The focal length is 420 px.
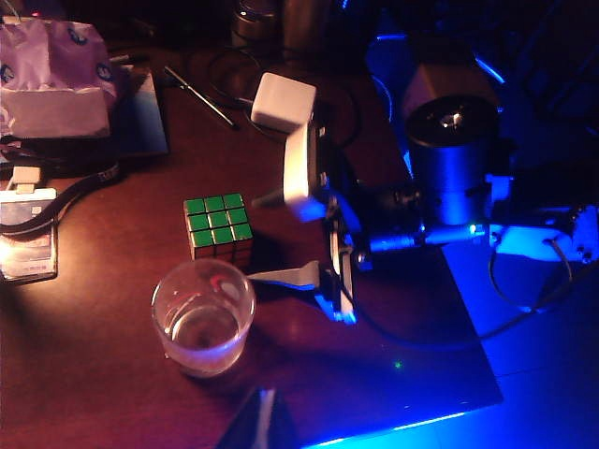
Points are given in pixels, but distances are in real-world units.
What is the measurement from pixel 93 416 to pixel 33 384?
0.059 meters

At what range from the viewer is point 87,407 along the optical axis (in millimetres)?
365

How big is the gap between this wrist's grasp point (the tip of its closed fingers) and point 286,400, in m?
0.330

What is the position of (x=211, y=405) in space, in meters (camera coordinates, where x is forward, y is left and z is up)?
(0.385, 0.086, -0.162)

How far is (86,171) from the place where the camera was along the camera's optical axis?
1.587 feet

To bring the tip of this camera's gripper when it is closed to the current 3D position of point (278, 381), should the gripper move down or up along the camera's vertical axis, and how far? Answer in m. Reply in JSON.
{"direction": "down", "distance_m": 0.111}

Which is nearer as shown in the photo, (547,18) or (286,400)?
(286,400)

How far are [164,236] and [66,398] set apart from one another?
17.7 centimetres

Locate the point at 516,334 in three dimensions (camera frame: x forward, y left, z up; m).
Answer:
(1.356, -0.662, -0.346)

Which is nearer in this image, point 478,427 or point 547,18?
point 478,427

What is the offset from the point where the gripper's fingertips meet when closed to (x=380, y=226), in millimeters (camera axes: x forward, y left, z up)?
(252, -69, 37)

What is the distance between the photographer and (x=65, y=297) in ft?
1.344

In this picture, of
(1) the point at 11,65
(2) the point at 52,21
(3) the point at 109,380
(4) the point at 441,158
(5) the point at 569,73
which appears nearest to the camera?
(4) the point at 441,158

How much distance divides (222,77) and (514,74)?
6.001 ft

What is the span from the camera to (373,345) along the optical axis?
44.5 centimetres

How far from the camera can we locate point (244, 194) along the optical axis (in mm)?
517

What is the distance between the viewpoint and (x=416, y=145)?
30.2cm

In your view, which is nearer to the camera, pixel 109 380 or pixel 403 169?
pixel 109 380

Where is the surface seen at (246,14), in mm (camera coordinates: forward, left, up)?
(604, 86, 299)

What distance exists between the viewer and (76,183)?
46.5 centimetres

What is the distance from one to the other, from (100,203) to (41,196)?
0.057 meters

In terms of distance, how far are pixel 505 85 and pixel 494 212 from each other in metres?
1.965

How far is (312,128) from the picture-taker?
310 millimetres

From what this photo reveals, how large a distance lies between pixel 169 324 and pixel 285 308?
0.118 m

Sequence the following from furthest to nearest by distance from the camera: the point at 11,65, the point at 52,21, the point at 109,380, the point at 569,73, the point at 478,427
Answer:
the point at 569,73 > the point at 478,427 > the point at 52,21 > the point at 11,65 > the point at 109,380

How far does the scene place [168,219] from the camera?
478 mm

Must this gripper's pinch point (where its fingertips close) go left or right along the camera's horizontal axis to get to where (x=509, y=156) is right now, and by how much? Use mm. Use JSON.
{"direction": "right", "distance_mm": 154}
